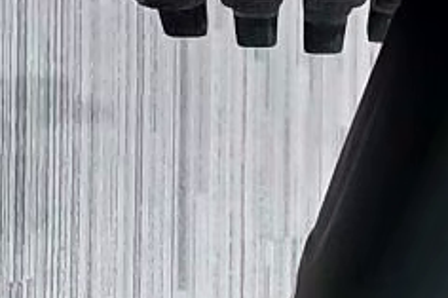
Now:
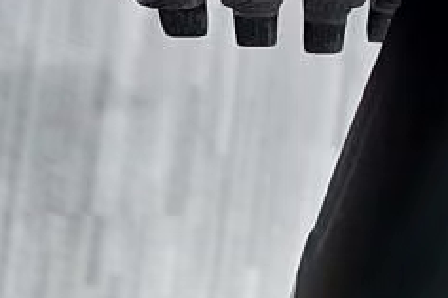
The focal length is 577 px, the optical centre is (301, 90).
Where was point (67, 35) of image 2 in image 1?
[258, 100]
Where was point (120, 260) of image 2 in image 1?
hidden
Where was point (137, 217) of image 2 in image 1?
hidden
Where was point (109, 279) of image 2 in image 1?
hidden
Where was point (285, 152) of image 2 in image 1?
hidden
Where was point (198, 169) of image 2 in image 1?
hidden
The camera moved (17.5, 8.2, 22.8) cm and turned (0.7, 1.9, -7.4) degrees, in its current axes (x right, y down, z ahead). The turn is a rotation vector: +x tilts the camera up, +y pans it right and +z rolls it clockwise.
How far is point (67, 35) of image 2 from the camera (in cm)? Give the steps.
In image 1: (258, 100)
Lens distortion: small
With the camera's turn undone = (258, 100) rotated by (-0.7, -1.9, 7.4) degrees = (237, 100)
Parallax in x = 237 - 67 = 170 px
Pixels from centre = 237 - 301 = -64 px
Depth = (focal length * move right - pixels from centre * move ahead) / parallax = (577 * 17.5 - (-64) * 22.8) / 170 = (10097.5 - (-1459.2)) / 170 = 11556.7 / 170 = 68.0 cm
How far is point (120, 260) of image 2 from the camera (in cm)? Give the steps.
In image 1: hidden, so can't triangulate
Estimated depth ~ 76.2 cm
